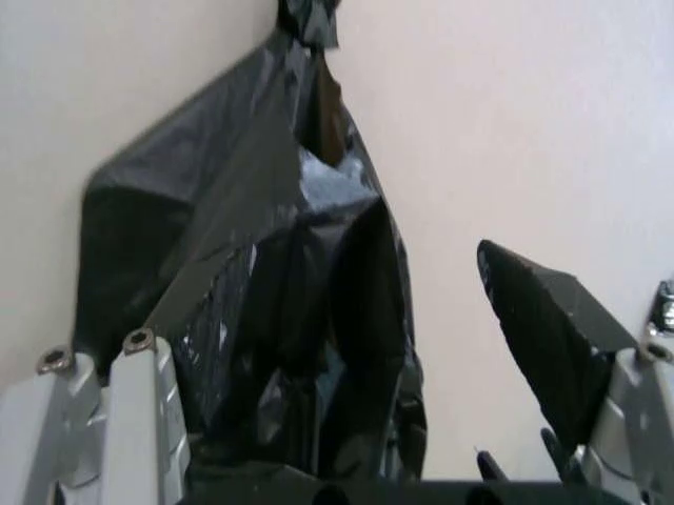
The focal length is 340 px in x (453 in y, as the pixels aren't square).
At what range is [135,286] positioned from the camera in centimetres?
26.2

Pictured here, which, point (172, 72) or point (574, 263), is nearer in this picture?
point (172, 72)

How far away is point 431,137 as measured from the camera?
0.427m

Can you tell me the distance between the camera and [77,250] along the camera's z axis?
0.271 meters

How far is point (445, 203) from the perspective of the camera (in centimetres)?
47.2

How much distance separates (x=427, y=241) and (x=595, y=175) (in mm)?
438

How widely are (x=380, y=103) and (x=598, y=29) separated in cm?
42.2

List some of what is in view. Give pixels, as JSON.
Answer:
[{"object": "bag", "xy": [274, 305]}]

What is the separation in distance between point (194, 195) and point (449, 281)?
1.267 feet

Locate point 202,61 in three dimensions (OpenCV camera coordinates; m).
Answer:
(-0.111, -0.120, 0.280)

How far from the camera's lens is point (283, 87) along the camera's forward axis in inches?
10.72

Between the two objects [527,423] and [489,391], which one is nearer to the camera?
[489,391]

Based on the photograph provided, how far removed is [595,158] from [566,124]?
0.137 meters

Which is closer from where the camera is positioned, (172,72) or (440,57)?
(172,72)

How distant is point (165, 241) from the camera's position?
263 millimetres

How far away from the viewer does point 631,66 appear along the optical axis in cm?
60.7

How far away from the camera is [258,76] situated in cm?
27.1

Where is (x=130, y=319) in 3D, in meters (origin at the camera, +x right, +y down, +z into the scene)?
(-0.159, 0.037, 0.261)
